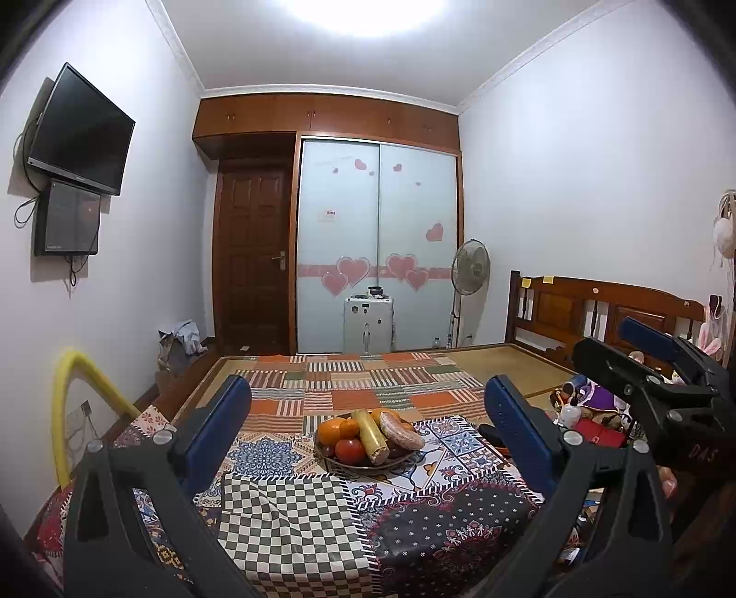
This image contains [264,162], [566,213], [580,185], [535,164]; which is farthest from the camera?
[264,162]

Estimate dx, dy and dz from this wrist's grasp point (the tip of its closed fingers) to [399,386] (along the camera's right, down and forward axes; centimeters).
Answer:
(13.8, 36.0, 107.6)

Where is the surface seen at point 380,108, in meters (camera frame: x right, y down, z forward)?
(0.110, -1.766, 2.235)

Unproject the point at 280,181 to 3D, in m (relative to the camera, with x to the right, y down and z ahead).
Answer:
(-0.932, -1.218, 2.725)

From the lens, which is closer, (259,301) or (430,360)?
(430,360)

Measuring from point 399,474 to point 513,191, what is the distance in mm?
2008

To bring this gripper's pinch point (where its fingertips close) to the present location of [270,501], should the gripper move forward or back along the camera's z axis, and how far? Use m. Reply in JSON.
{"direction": "forward", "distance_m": 0.184}

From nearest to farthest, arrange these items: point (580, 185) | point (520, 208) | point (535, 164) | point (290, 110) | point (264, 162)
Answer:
point (580, 185) < point (535, 164) < point (520, 208) < point (290, 110) < point (264, 162)

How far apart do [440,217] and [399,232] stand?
0.44 meters

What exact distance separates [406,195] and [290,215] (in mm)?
1041

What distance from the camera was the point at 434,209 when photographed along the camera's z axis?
247.3 cm

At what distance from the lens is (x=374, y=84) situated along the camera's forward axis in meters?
2.05

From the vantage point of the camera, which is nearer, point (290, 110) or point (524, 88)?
point (524, 88)

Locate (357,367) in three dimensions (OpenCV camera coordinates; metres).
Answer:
(-0.058, 0.362, 1.427)

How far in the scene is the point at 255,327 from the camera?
9.307 feet

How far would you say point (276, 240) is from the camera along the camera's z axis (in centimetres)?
278.6

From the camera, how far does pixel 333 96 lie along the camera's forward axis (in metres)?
2.13

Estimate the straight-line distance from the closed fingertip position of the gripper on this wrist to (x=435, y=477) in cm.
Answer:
38.7

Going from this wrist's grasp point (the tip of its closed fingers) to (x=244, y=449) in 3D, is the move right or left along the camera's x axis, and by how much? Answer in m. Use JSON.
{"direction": "left", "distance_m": 0.238}

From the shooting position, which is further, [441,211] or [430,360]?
[441,211]

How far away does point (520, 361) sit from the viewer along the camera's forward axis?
145.8 cm

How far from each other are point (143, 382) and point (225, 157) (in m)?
2.36

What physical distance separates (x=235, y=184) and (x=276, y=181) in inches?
18.45

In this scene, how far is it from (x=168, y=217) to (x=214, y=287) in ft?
3.61

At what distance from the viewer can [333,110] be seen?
2.15 m

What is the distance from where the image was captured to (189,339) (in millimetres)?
1742

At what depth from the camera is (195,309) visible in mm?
2441
